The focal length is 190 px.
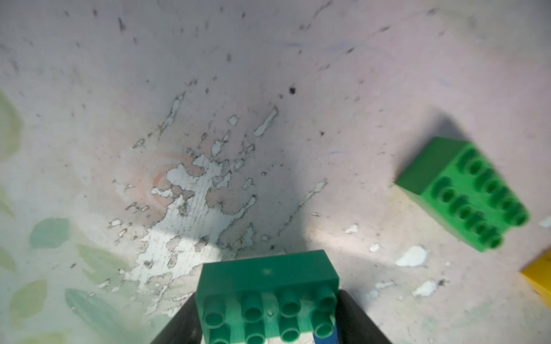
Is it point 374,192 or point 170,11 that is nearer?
point 170,11

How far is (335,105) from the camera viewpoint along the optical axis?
3.85 inches

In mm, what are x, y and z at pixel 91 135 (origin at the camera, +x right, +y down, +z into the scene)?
(-85, -22, 92)

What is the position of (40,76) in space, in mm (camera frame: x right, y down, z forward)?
(-98, -44, 83)

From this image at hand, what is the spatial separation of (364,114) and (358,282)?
4.28 inches

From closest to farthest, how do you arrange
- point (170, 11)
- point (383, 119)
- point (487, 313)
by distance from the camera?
point (170, 11) → point (383, 119) → point (487, 313)

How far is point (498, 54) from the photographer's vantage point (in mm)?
97

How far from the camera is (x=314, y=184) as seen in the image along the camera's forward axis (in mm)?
111

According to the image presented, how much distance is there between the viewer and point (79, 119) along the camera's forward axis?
0.293ft

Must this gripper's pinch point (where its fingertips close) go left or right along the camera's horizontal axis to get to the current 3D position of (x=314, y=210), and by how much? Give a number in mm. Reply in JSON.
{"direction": "right", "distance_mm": 27}

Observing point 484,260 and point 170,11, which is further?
point 484,260

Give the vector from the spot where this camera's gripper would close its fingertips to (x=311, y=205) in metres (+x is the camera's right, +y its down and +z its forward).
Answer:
(0.025, -0.038, 0.020)

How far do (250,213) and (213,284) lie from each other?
0.130ft

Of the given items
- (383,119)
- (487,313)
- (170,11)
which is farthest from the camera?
(487,313)

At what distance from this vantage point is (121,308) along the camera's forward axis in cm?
12.7

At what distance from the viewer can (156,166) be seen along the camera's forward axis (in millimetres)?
100

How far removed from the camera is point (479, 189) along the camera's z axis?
0.096 m

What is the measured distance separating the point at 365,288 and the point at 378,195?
0.071 m

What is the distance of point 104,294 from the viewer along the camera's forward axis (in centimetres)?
12.3

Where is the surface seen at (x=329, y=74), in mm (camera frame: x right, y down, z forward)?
(29, -49, 93)

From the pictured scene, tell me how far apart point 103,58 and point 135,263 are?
10.2 centimetres

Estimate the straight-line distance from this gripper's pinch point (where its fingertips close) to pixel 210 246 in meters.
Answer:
0.045

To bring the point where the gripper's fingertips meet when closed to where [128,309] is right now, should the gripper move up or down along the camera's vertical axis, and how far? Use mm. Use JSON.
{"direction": "down", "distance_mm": 28}

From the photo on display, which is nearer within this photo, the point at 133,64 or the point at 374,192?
the point at 133,64

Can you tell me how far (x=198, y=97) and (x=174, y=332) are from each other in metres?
0.090

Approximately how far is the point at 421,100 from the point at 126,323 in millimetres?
222

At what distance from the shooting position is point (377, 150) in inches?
4.25
